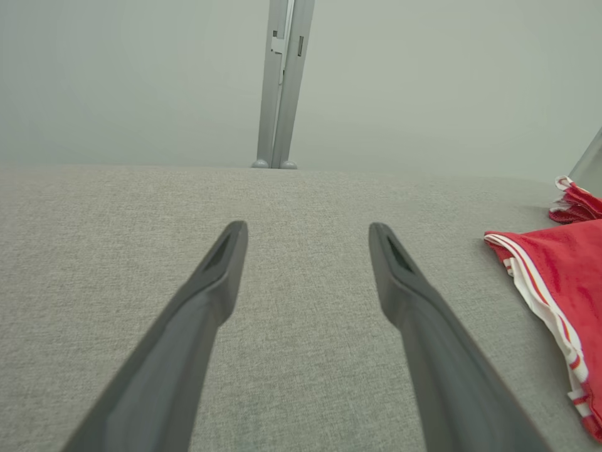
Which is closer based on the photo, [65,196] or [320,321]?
[320,321]

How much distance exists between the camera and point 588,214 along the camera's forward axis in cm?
37.2

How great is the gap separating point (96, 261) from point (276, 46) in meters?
0.518

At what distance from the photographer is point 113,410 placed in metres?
0.052

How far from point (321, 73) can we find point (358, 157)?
22.4cm

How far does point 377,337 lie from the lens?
0.685ft

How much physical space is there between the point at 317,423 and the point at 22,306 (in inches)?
7.44

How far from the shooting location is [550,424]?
0.185 meters

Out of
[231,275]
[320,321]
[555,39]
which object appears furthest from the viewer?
[555,39]

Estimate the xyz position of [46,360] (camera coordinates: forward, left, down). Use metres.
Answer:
(0.161, 0.138, 0.073)

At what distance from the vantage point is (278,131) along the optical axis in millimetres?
674

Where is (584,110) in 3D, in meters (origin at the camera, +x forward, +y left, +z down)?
(0.837, -0.809, -0.328)

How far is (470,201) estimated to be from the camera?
40.9cm

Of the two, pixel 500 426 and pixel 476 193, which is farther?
pixel 476 193

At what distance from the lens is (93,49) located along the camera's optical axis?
499 millimetres

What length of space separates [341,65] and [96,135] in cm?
51.2

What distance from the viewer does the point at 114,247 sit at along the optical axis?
0.232 metres

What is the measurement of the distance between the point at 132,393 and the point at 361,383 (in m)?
0.156

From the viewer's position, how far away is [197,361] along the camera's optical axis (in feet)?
0.224

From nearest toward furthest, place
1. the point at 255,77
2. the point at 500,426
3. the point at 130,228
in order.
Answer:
1. the point at 500,426
2. the point at 130,228
3. the point at 255,77

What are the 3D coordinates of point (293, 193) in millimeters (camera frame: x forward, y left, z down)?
(349, 8, -37)

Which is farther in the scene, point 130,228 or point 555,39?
point 555,39

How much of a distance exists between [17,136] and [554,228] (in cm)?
84.5
